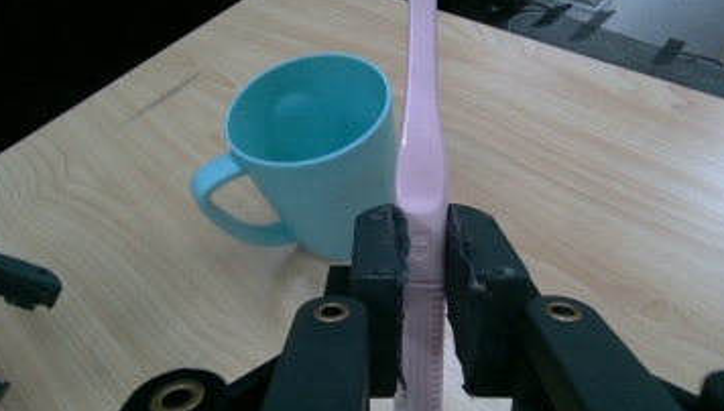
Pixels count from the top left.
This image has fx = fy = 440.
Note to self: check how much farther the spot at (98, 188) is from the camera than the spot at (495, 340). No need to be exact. By about 30 centimetres.
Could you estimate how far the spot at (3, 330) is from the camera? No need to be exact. Approximately 30 centimetres.
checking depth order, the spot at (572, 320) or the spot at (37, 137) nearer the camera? The spot at (572, 320).
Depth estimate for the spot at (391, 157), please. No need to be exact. About 24 centimetres.
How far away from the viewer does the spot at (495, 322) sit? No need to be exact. Estimated at 7 centimetres.
